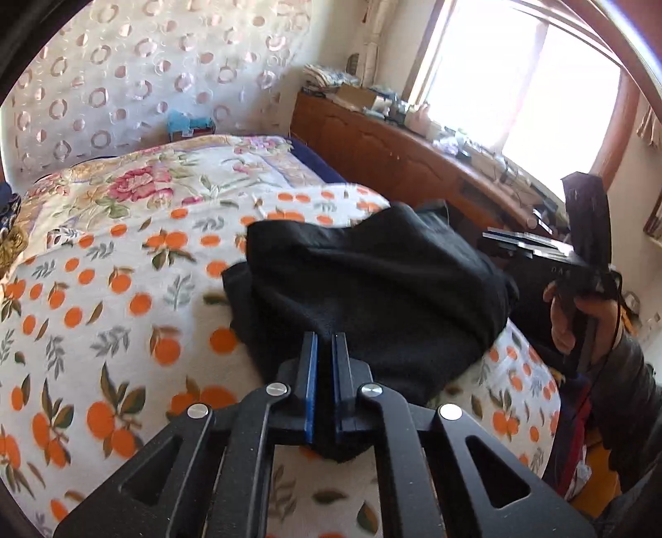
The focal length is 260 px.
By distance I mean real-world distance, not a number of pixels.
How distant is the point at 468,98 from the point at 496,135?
33.0cm

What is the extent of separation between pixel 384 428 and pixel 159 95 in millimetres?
1987

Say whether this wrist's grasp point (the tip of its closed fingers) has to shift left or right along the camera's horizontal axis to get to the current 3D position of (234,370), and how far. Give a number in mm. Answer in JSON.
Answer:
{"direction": "left", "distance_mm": 60}

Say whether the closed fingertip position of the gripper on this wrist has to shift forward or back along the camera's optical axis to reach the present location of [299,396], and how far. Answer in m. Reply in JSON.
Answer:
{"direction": "back", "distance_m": 0.059}

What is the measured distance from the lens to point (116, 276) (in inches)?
6.55

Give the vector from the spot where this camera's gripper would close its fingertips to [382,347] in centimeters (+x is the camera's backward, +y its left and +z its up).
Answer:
(-1.3, -3.3, -0.5)

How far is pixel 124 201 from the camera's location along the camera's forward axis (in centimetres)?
57.9

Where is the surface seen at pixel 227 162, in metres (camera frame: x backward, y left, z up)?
(-0.916, 0.401, 0.473)

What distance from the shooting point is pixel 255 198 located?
294 millimetres

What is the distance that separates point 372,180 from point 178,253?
150.1 cm

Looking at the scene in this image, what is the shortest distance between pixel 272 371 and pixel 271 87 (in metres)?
2.091

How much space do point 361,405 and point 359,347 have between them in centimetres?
7.4

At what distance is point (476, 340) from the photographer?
0.172 m

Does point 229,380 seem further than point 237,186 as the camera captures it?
No

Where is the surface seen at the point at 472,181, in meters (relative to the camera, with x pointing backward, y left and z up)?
(-1.029, -0.715, 0.474)

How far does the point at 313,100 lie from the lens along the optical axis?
5.339ft

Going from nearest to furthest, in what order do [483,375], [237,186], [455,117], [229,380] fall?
1. [229,380]
2. [483,375]
3. [237,186]
4. [455,117]

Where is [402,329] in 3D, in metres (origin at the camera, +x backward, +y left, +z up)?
(-0.151, -0.048, -0.032)

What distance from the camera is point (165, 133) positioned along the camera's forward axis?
1322 mm

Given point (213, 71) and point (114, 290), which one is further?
point (213, 71)

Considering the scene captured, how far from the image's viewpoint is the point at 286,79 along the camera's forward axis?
1.543 meters

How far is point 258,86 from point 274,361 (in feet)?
6.697

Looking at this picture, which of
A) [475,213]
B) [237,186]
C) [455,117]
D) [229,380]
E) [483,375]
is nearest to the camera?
[229,380]

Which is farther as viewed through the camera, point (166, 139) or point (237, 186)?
point (166, 139)

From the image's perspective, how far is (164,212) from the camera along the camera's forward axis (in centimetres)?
23.6

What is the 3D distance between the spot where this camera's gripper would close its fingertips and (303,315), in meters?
0.024

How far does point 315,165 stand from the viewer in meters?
1.111
